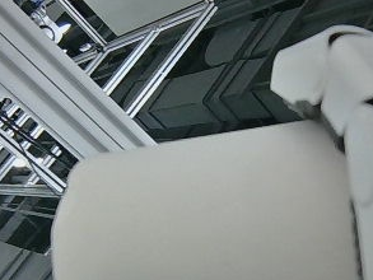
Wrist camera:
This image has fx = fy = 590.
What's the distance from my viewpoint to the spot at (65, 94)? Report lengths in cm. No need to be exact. Around 55 centimeters.
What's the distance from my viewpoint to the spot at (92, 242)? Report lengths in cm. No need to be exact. Roughly 13 centimeters from the viewpoint.
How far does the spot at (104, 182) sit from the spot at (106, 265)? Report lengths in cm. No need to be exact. My estimate is 2 centimeters.
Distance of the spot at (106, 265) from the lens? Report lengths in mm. Roughly 125 millimeters from the viewpoint.
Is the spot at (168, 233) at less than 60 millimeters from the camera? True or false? False.
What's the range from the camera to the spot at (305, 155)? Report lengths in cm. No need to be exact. About 11 centimeters.
